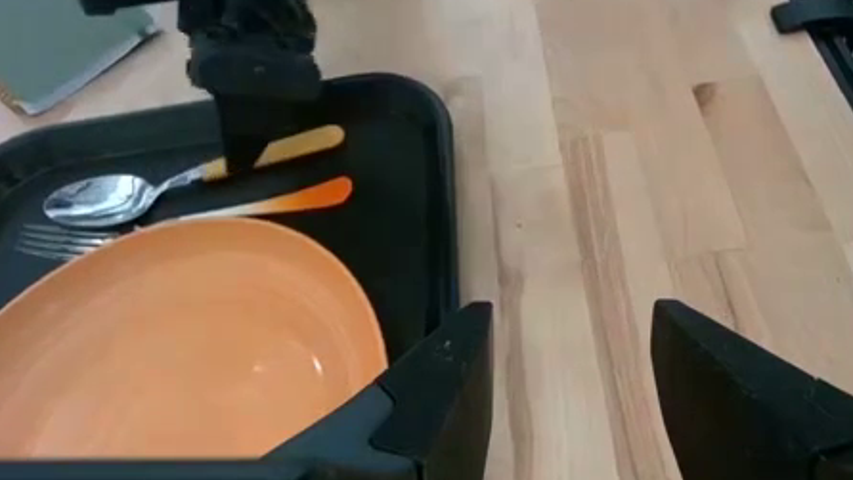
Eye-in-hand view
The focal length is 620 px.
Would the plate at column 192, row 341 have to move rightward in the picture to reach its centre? Yes.
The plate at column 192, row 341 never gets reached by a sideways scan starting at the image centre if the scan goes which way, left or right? Right.
